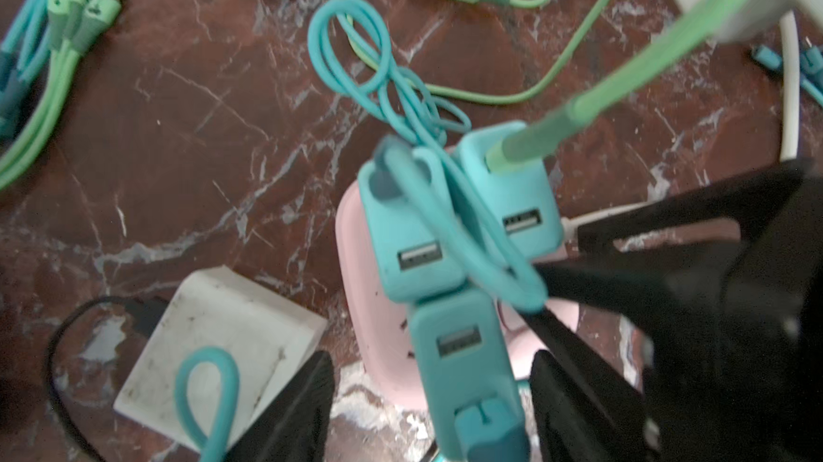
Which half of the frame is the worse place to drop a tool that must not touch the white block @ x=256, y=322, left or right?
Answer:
Left
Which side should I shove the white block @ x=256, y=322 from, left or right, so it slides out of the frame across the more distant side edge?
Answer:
Left
